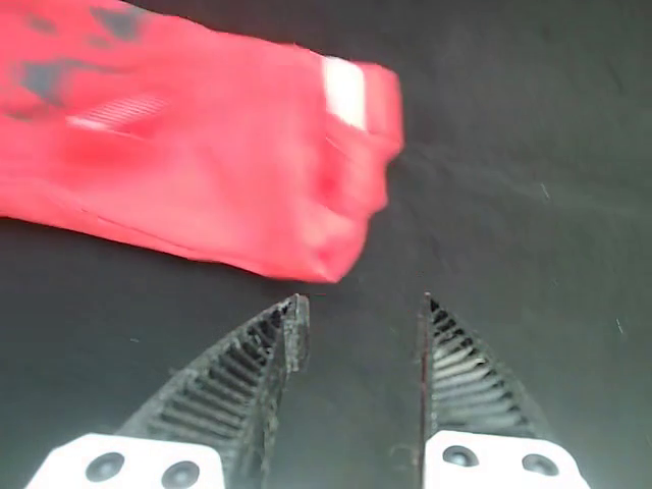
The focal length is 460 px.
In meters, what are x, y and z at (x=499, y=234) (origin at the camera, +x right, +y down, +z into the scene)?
(0.105, -0.002, 0.271)

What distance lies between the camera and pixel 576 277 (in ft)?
0.91

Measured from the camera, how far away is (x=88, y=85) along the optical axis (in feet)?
0.76

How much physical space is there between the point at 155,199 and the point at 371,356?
0.15 m

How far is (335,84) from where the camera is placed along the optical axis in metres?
0.24

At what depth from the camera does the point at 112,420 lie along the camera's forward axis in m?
0.25

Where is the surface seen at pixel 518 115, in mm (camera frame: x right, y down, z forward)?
(116, -71, 272)

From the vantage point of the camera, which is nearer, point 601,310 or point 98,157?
point 98,157

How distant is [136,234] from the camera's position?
0.24 meters

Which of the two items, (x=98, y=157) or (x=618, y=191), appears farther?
(x=618, y=191)

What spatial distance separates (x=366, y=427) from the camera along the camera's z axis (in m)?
0.26

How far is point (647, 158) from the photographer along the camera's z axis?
283 millimetres

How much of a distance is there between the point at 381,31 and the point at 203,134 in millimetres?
115

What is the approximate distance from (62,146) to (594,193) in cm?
29.7

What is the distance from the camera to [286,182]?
0.24m

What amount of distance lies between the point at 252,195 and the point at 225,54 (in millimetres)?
74

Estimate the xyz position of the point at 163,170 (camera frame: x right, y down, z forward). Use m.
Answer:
(-0.081, -0.035, 0.239)

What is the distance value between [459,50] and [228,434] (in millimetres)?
252

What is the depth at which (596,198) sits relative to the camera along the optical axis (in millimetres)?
279

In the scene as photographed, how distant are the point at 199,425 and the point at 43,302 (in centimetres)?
19.8
